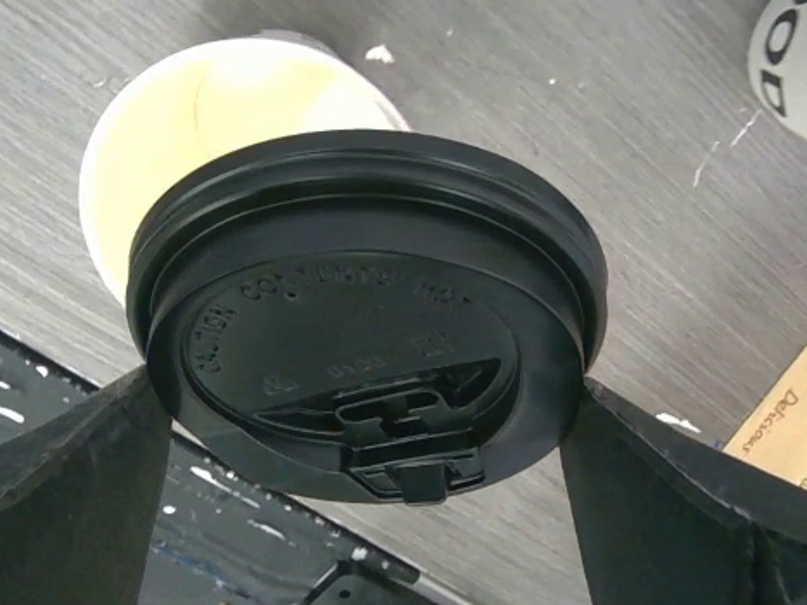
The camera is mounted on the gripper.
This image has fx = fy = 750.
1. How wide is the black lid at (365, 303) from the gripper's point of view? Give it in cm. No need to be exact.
Roughly 8cm.
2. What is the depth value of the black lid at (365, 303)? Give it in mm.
About 117mm.
